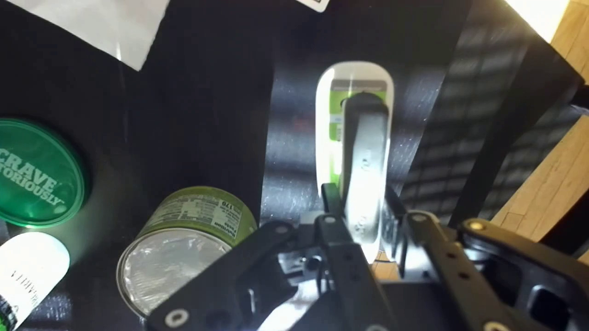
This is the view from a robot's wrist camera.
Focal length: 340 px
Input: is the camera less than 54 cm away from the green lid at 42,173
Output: yes
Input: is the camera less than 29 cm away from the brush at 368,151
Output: yes
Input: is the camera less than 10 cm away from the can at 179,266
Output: no
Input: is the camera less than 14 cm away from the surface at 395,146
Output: no
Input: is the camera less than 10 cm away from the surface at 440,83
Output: no
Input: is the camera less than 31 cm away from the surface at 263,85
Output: yes
